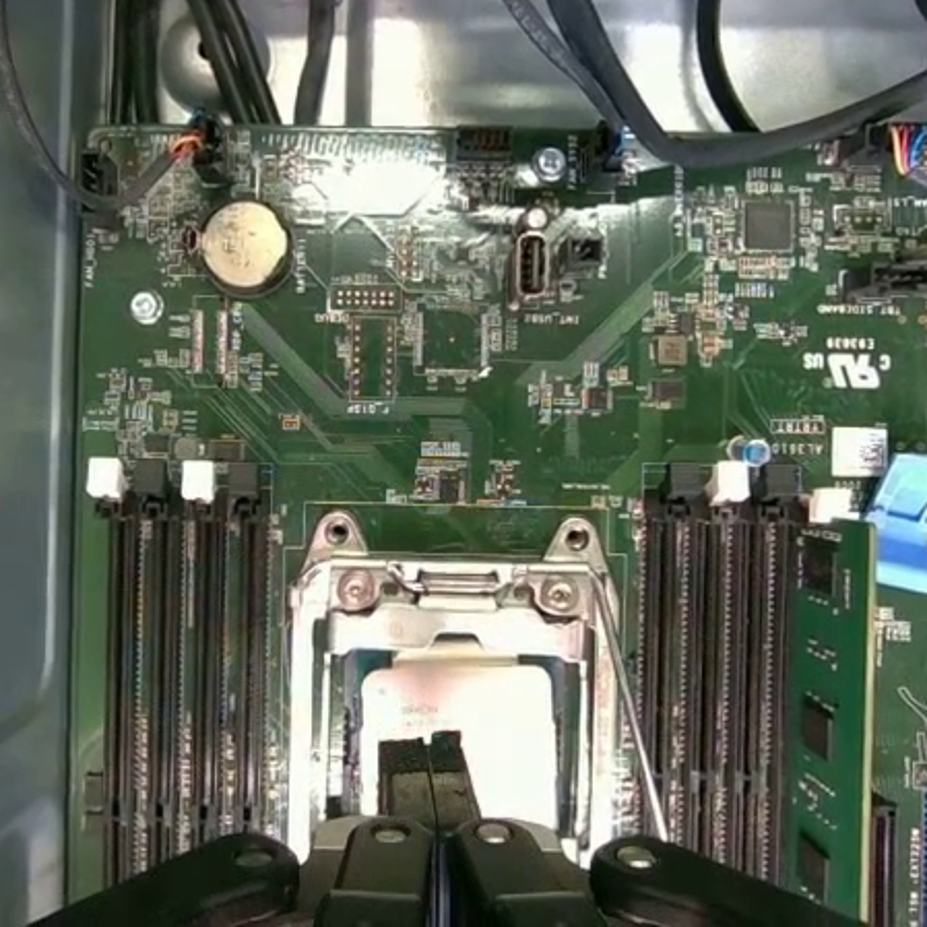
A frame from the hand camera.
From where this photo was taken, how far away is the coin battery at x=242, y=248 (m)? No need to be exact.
0.19 metres
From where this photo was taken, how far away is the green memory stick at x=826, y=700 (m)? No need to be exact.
0.17 metres
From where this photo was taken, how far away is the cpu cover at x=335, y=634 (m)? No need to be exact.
0.19 metres
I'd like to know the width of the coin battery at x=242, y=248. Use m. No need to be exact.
0.02 metres
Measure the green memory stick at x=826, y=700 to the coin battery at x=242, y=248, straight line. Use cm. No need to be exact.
16 centimetres
